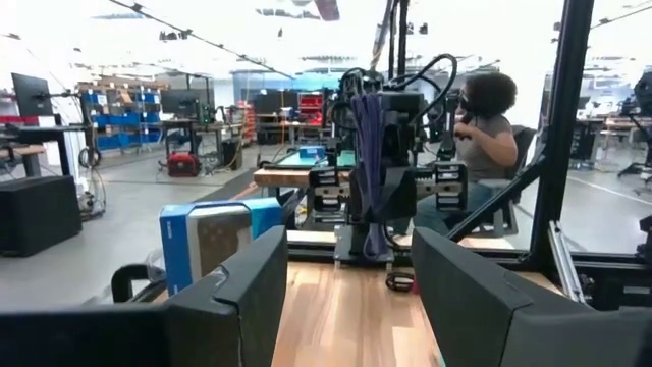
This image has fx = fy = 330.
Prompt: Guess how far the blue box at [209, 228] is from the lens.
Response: 0.508m.

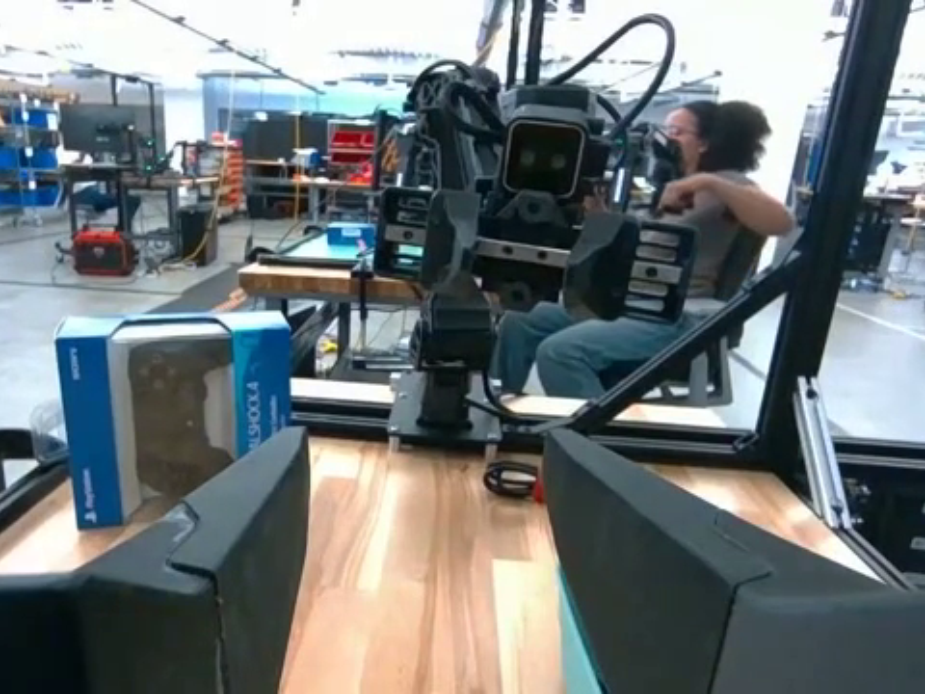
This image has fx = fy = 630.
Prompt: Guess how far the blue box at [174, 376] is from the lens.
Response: 0.511m.

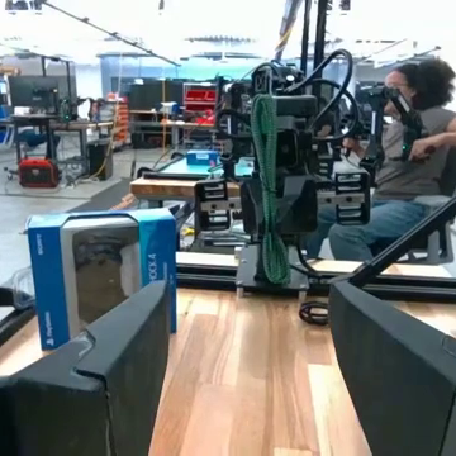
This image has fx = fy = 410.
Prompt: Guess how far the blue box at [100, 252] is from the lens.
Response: 0.526m.

